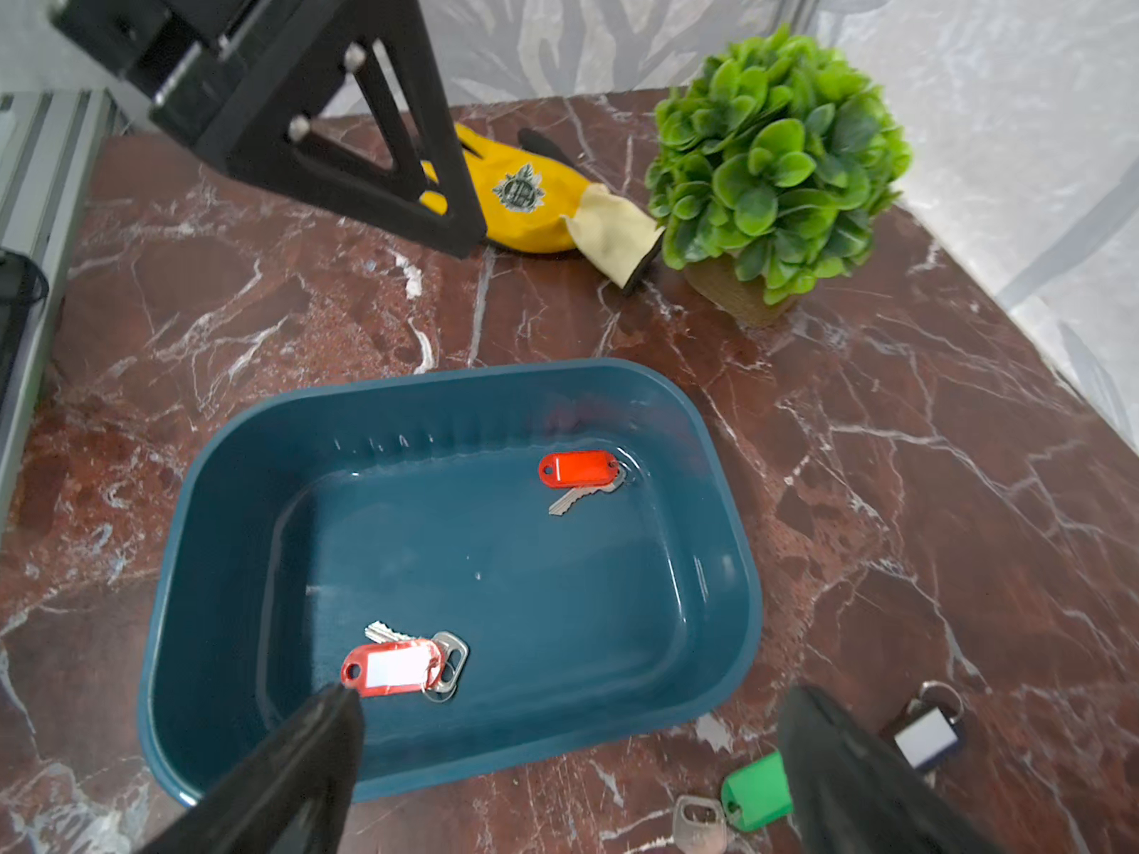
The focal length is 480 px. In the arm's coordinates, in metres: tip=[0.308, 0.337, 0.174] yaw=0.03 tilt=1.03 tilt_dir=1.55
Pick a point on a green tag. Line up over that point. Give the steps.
Green tag: pixel (757, 802)
Spot straight below the gripper: (550, 728)
Offset right in the image ≈ 0.100 m
Offset up in the image ≈ -0.024 m
Image right, in the arm's axes = (cos(yaw), sin(yaw)) = (cos(0.03), sin(0.03)) = (1.000, 0.030)
Image up, in the arm's axes = (-sin(yaw), cos(yaw)) = (-0.030, 1.000)
Move = offset right × image right + offset up × image up = 0.100 × (1.000, 0.030) + (-0.024) × (-0.030, 1.000) = (0.101, -0.021) m
Target = tip + move = (0.308, 0.337) + (0.101, -0.021) = (0.409, 0.316) m
Length of the move = √(0.101² + (-0.021)²) = 0.103 m
Lined up before the move (within 0.02 m)? 0.103 ≥ 0.02, so no
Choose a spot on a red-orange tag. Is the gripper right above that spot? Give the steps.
Red-orange tag: pixel (572, 470)
Spot straight below the gripper: (550, 728)
Offset right in the image ≈ 0.013 m
Offset up in the image ≈ 0.131 m
Image right, in the arm's axes = (cos(yaw), sin(yaw)) = (cos(0.03), sin(0.03)) = (1.000, 0.030)
Image up, in the arm's axes = (-sin(yaw), cos(yaw)) = (-0.030, 1.000)
Move = offset right × image right + offset up × image up = 0.013 × (1.000, 0.030) + 0.131 × (-0.030, 1.000) = (0.009, 0.131) m
Target = tip + move = (0.308, 0.337) + (0.009, 0.131) = (0.317, 0.468) m
Length of the move = √(0.009² + 0.131²) = 0.131 m
Lined up (within 0.02 m)? 0.131 ≥ 0.02, so no
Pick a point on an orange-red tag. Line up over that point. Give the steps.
Orange-red tag: pixel (382, 668)
Spot straight below the gripper: (550, 728)
Offset right in the image ≈ -0.080 m
Offset up in the image ≈ 0.025 m
Image right, in the arm's axes = (cos(yaw), sin(yaw)) = (cos(0.03), sin(0.03)) = (1.000, 0.030)
Image up, in the arm's axes = (-sin(yaw), cos(yaw)) = (-0.030, 1.000)
Move = offset right × image right + offset up × image up = -0.080 × (1.000, 0.030) + 0.025 × (-0.030, 1.000) = (-0.081, 0.023) m
Target = tip + move = (0.308, 0.337) + (-0.081, 0.023) = (0.227, 0.360) m
Length of the move = √((-0.081)² + 0.023²) = 0.084 m
Lined up before the move (within 0.02 m)? 0.084 ≥ 0.02, so no
